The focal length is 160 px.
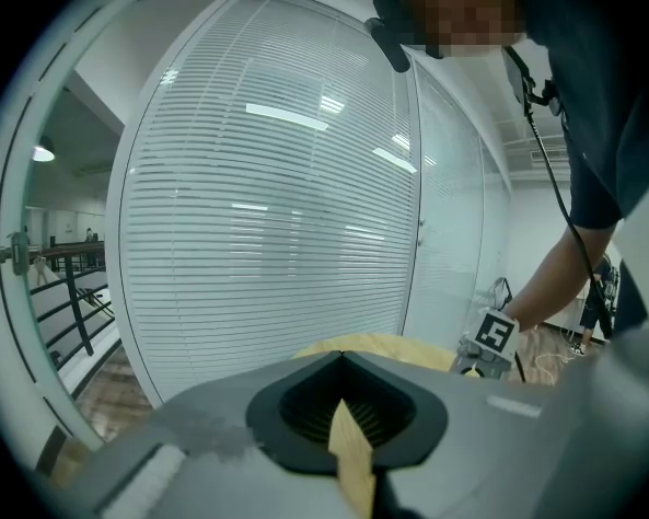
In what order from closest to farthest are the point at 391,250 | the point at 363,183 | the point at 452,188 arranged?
the point at 363,183, the point at 391,250, the point at 452,188

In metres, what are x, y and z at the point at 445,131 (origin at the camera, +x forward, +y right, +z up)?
(0.799, 0.819, 0.889)

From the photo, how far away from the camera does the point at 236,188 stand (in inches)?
17.25

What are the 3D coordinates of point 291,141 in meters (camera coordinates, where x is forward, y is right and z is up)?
(0.481, -0.113, 0.392)

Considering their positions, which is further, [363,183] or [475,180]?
[475,180]

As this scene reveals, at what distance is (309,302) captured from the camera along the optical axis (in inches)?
22.49

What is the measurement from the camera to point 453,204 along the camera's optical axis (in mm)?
873

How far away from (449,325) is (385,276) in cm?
93.0

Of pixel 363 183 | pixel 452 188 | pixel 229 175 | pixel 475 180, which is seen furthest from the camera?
pixel 475 180

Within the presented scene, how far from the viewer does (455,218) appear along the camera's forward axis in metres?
0.901

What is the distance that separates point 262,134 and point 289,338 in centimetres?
69.9

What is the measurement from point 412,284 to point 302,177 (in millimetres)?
688

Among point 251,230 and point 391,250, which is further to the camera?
point 391,250

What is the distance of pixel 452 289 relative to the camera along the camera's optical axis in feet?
3.237

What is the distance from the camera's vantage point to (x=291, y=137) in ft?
1.570

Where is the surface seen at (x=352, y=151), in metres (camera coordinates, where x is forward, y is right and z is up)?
(0.569, 0.106, 0.420)

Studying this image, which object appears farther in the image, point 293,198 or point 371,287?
point 371,287

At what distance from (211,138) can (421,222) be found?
0.908 meters

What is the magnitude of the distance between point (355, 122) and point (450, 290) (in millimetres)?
1175

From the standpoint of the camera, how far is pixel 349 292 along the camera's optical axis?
633 millimetres

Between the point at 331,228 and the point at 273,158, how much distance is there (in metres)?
0.300

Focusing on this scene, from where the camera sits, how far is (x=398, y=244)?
712 mm

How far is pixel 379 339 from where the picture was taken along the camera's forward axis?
0.555m
